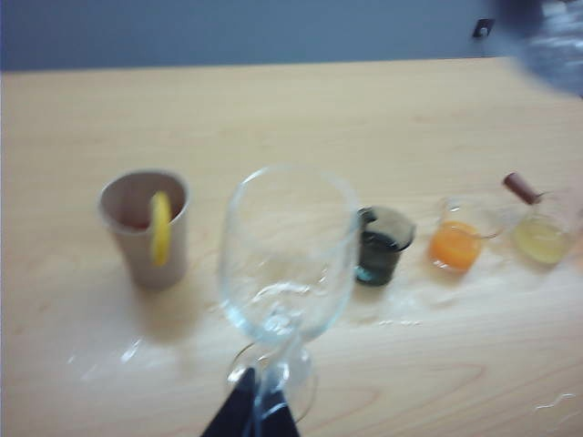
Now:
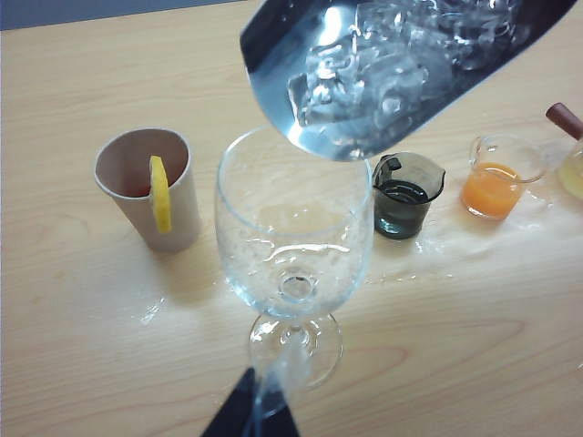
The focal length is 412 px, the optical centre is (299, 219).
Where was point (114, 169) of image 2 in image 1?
[115, 205]
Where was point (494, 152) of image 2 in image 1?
[457, 212]
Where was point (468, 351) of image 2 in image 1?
[435, 393]
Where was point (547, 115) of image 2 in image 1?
[504, 183]
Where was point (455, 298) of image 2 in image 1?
[423, 342]
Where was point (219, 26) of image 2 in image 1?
[213, 87]
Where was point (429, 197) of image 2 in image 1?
[401, 246]
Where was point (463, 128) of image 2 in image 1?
[430, 190]
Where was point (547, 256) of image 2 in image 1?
[505, 307]
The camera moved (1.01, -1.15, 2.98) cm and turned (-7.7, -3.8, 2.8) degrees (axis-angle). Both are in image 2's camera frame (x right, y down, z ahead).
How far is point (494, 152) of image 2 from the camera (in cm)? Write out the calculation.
Match in image 1: (457, 212)
Lens distortion: small
Without the rotation = (457, 212) rotated by (7.7, 3.8, -2.8) degrees = (490, 146)
Shift in y = 146 − 152 = -6 px, too small to triangulate
Estimated depth ≈ 39.5 cm
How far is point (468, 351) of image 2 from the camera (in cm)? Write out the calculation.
Match in image 1: (435, 393)
Lens distortion: small
Without the rotation = (435, 393) rotated by (7.7, 3.8, -2.8) degrees = (466, 327)
Shift in y = 327 − 351 = -24 px
Pixels from centre = 327 − 219 = 108 px
Depth = (focal length × move down − pixels from centre × move ahead) ÷ shift = (412 × (-1.15) − 108 × 2.98) ÷ (-24) = (-473.8 − 321.84) ÷ (-24) = -795.64 ÷ (-24) = 33.2 cm
